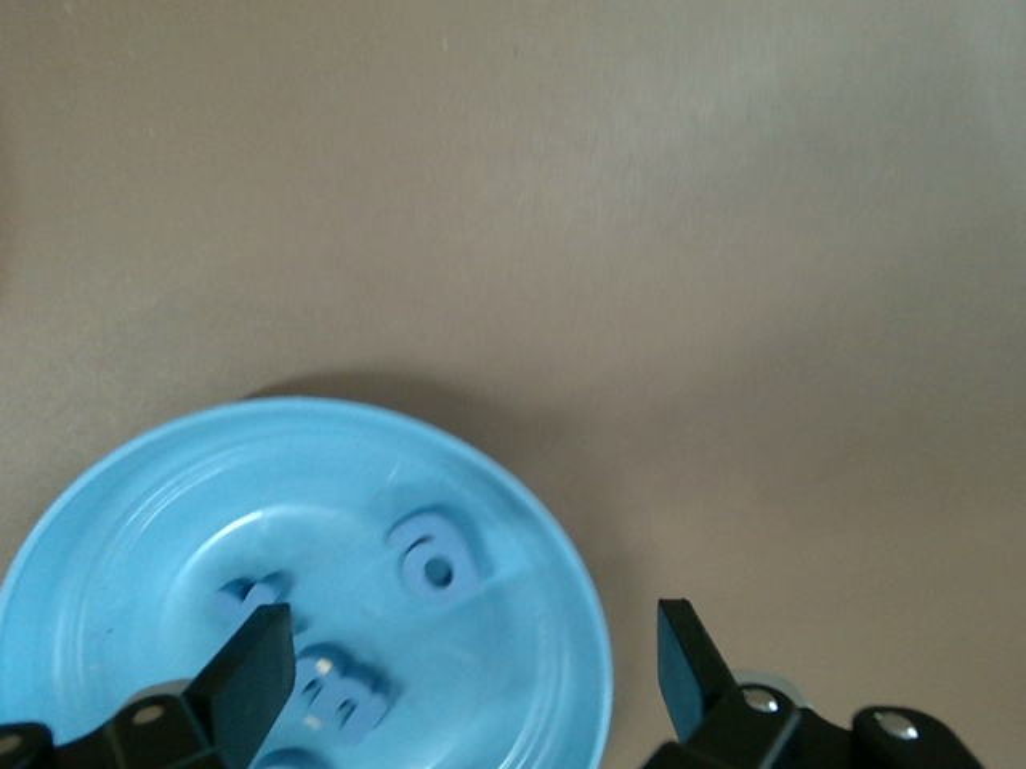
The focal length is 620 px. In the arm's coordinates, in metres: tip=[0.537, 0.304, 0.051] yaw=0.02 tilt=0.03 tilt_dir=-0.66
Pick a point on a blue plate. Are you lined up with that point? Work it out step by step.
Blue plate: pixel (454, 641)
Going straight down, the gripper lands at: (480, 541)
Gap right in the image ~ -0.010 m
Gap up in the image ~ -0.039 m
Image right, in the arm's axes = (cos(yaw), sin(yaw)) = (cos(0.02), sin(0.02)) = (1.000, 0.020)
Image up, in the arm's axes = (-sin(yaw), cos(yaw)) = (-0.020, 1.000)
Move = gap right * image right + gap up * image up = -0.010 * (1.000, 0.020) + (-0.039) * (-0.020, 1.000) = (-0.009, -0.039) m
Target = tip + move = (0.537, 0.304) + (-0.009, -0.039) = (0.528, 0.265) m
Distance to move = sqrt((-0.009)**2 + (-0.039)**2) = 0.040 m
Lined up (within 0.02 m)? 0.040 >= 0.02, so no
